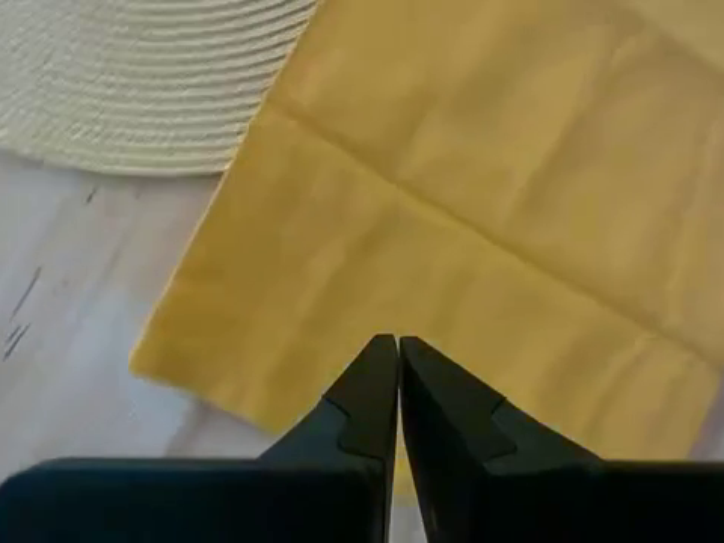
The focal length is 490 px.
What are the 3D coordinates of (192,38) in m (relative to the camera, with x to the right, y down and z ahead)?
(-0.066, -0.090, 0.187)

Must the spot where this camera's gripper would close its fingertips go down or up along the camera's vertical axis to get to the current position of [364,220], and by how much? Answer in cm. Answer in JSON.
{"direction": "up", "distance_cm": 4.0}

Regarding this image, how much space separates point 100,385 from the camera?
7.15 inches

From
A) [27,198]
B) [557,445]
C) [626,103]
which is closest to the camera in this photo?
[557,445]

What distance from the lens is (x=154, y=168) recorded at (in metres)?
0.184

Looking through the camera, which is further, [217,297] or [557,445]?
[217,297]

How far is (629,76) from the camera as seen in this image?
217 millimetres

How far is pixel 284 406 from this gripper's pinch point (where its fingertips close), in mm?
91

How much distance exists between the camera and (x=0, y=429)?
0.578 ft

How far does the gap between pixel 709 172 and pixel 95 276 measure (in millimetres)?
265

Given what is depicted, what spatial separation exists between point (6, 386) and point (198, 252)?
87 mm

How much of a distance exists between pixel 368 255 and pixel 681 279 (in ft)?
0.468

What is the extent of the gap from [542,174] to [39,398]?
21.9 cm

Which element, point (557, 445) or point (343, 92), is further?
point (343, 92)

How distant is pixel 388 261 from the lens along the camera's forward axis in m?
0.194

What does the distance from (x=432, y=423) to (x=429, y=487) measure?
0.013 m

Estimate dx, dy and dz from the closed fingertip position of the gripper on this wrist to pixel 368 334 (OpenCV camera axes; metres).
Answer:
(-0.005, 0.004, 0.081)

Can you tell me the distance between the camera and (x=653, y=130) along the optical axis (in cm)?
21.9

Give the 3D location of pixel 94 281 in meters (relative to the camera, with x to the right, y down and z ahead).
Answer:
(-0.102, 0.004, 0.182)

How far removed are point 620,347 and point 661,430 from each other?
0.138ft

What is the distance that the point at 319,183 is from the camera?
19.2 centimetres

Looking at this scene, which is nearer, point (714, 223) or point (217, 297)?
point (217, 297)

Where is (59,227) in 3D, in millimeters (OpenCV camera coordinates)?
(-114, -17, 180)

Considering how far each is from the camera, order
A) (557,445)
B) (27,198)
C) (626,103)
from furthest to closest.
1. (626,103)
2. (27,198)
3. (557,445)

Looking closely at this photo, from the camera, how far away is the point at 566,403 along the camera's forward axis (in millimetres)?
210

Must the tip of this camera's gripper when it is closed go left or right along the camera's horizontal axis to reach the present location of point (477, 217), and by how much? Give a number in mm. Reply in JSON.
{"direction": "right", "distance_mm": 41}

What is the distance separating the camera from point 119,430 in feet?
0.598
